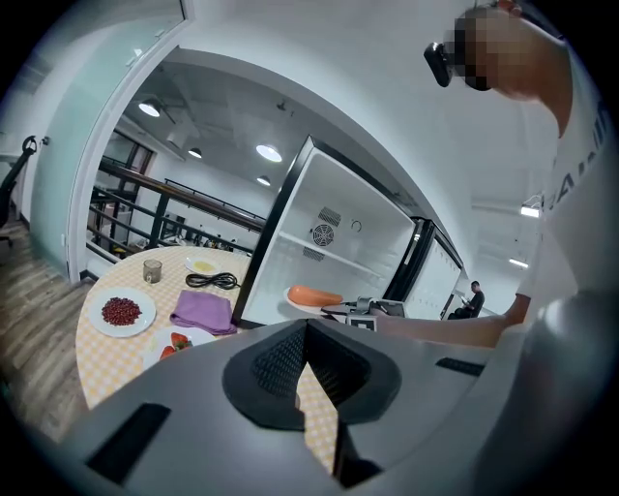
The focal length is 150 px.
**I'd like to know which is nearer the camera: the carrot @ (314, 296) or the surface at (266, 269). Reply in plain English.**
Pretty sure it's the carrot @ (314, 296).

**What's the distance to the surface at (335, 135) from the camera position? Measure in cm. Reply in plain English.**
I'd estimate 230.3 cm.

**Can you see whether the surface at (353, 157) or the surface at (242, 292) is farther from the camera? Reply in plain English.**
It would be the surface at (353, 157).

**What's the distance from my viewpoint to the surface at (268, 295)? Measure in cm. Reply in plain English.**
Depth: 44.8 cm.

**Would you say the surface at (321, 271) sits under 27 cm away from the camera? Write 1 for yes and 0 for no.**
0

**What is the distance between the camera and the surface at (382, 137)? Measure in cm. Reply in plain English.**
It's about 112.0 cm away.

